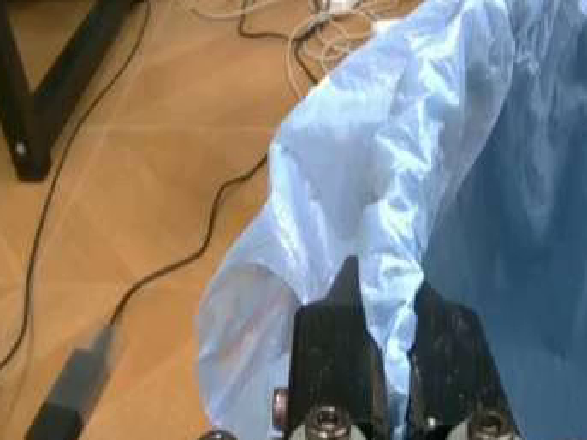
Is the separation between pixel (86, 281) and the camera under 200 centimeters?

yes

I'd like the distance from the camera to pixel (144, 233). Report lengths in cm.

102.4 centimeters

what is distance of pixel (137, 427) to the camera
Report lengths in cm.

75.8 centimeters

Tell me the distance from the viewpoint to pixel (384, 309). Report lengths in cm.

9.7 centimeters

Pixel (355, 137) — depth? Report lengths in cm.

12.7 centimeters

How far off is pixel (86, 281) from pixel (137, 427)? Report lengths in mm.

271 millimeters

